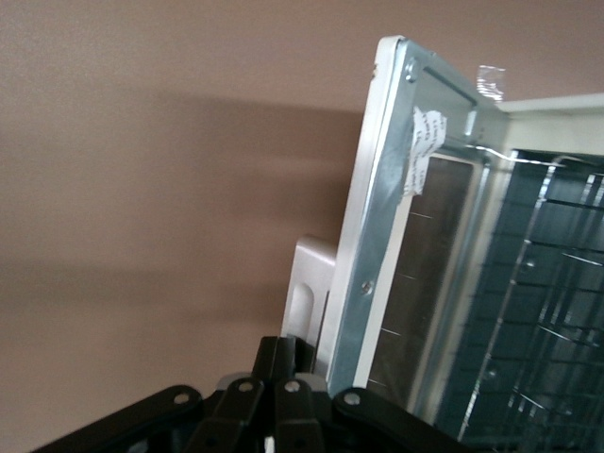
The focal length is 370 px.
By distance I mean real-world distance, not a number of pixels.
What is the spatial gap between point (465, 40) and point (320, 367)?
0.249 m

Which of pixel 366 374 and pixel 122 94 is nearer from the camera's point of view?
pixel 366 374

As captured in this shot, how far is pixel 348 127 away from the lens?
0.259m

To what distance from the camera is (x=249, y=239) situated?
26.4 centimetres

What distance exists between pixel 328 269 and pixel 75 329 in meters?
0.202

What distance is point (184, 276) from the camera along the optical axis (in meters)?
0.260

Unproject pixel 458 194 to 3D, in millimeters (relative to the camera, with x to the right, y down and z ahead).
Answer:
(96, -20, 229)

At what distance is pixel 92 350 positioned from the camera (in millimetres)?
258

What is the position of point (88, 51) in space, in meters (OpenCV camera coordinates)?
(-0.130, -0.105, 0.215)

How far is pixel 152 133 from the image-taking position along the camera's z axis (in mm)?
233

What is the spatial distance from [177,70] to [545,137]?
22.2 cm

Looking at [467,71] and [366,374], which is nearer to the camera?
[366,374]

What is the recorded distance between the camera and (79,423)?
0.268 metres

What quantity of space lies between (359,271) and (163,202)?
0.164m

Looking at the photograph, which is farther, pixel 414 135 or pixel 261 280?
pixel 261 280

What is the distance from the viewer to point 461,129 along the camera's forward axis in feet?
0.608

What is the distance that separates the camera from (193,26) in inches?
8.80
